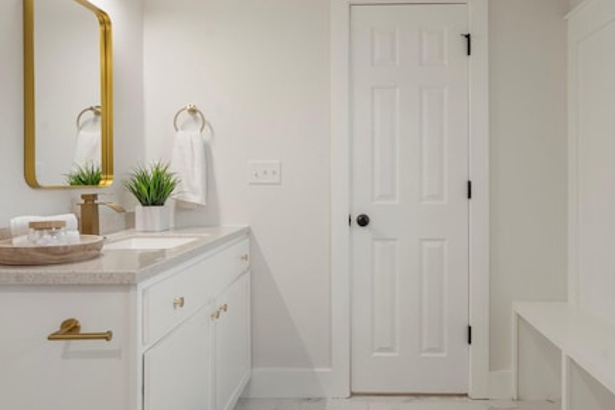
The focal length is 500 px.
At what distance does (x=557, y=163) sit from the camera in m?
2.47

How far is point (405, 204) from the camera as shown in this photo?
2572 millimetres

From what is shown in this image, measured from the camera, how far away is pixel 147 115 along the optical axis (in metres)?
2.67

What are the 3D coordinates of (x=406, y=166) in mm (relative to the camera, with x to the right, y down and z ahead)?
(514, -202, 2559)

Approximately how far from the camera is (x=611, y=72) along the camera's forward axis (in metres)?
1.98

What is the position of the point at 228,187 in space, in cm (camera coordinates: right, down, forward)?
(-40, -10, 265)

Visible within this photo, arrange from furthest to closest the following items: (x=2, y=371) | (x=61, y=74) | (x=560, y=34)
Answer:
(x=560, y=34)
(x=61, y=74)
(x=2, y=371)

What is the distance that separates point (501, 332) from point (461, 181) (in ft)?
2.65

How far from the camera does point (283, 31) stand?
2.58 meters

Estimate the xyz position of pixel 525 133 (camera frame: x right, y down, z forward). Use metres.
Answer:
(1.12, -0.37, 2.47)

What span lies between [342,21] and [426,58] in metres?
0.47

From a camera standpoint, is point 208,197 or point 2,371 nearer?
point 2,371

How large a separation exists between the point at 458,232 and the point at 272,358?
1164 millimetres

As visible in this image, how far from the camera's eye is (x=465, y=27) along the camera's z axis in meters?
2.48

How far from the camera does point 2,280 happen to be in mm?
1379

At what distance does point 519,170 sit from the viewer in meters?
2.49

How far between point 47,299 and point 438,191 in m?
1.81

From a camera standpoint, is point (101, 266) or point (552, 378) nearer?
point (101, 266)

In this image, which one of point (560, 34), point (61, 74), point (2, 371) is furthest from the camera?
point (560, 34)

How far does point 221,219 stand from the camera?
2.67 meters

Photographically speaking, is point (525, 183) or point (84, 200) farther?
point (525, 183)

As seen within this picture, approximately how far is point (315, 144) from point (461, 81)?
0.82m

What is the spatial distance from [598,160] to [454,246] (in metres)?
0.80
